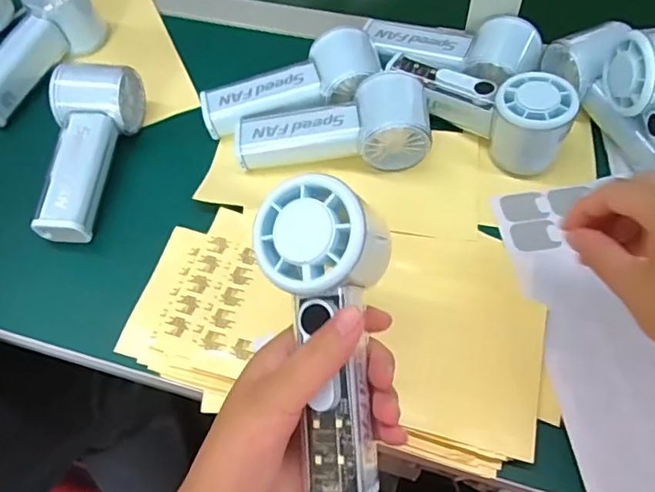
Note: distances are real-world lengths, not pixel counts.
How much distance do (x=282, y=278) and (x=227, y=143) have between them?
234 millimetres

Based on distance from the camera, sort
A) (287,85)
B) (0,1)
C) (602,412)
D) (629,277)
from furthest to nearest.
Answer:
(0,1) > (287,85) > (602,412) > (629,277)

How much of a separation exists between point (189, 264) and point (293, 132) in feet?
0.43

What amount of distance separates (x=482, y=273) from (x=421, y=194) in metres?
0.08

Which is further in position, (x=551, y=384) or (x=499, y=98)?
(x=499, y=98)

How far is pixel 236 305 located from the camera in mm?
374

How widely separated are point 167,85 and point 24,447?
1.285 ft

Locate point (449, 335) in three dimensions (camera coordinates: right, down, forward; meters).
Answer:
(0.082, 0.060, 0.364)

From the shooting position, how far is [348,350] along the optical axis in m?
0.24

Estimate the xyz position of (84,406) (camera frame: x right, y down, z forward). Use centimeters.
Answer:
(-26.8, 17.6, 59.9)

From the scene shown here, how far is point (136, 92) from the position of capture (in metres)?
0.47

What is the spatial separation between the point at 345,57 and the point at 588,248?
25.5 centimetres

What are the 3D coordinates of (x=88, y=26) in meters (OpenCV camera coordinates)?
(-0.230, -0.211, 0.524)

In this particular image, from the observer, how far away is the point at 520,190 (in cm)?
42.8

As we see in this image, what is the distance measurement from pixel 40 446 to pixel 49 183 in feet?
1.01

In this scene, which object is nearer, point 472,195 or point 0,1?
point 472,195

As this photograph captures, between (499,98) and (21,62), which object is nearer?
(499,98)

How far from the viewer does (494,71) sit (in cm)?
43.5

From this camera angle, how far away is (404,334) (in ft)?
1.19

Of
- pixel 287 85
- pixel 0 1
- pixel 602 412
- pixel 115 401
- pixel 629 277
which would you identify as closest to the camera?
pixel 629 277

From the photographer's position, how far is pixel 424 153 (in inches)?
16.84

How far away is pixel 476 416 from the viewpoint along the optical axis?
33.2 cm

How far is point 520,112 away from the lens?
397 millimetres
